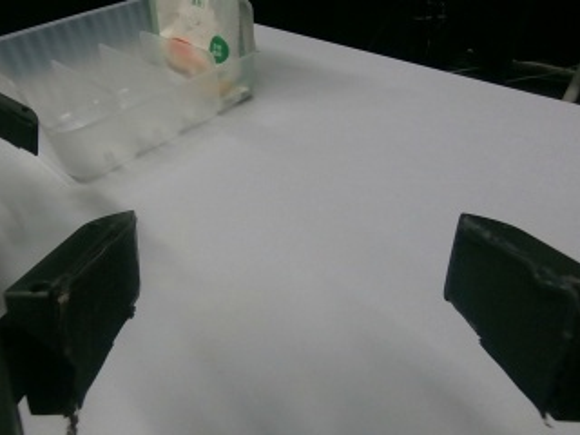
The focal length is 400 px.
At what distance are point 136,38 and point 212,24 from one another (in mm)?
115

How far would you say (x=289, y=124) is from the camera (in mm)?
388

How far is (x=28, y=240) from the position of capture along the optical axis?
10.76 inches

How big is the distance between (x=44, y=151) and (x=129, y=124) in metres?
0.09

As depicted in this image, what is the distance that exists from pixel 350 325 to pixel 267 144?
0.642 ft

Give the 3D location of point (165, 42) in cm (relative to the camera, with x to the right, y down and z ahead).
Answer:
(-13.2, -18.6, 40.6)

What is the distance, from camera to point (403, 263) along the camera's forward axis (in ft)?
0.84

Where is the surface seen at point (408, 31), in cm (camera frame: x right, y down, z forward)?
(47.3, -74.7, 162.7)

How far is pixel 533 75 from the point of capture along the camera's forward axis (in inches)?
69.59

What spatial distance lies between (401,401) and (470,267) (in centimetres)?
12.8

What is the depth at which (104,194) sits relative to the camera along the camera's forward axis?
31.1 cm

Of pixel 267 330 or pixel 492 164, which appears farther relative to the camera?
pixel 492 164

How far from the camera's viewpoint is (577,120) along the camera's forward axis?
379 millimetres

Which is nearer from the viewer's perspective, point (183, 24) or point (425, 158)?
point (425, 158)

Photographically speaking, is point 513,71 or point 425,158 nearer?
point 425,158

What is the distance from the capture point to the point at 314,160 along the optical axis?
34.0cm

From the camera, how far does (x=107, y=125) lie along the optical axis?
1.007 feet

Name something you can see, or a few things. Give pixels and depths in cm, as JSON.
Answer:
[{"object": "container", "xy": [106, 100], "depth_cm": 37.1}]
